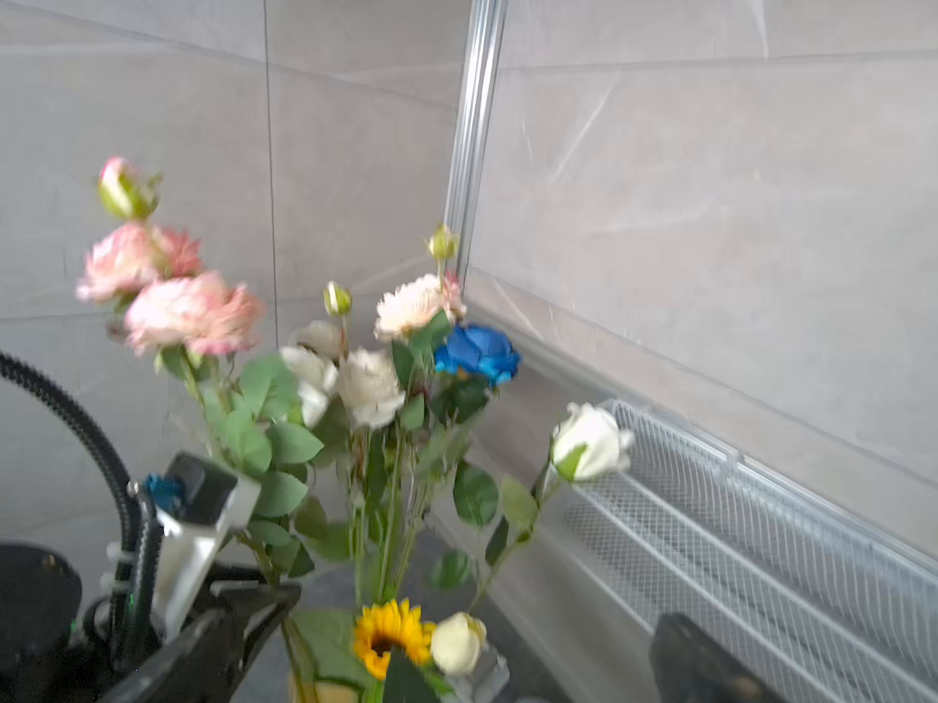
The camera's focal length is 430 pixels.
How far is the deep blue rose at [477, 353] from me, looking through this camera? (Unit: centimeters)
36.0 cm.
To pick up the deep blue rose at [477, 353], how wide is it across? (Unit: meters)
0.039 m.
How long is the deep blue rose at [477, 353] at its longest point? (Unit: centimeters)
6.7 cm.
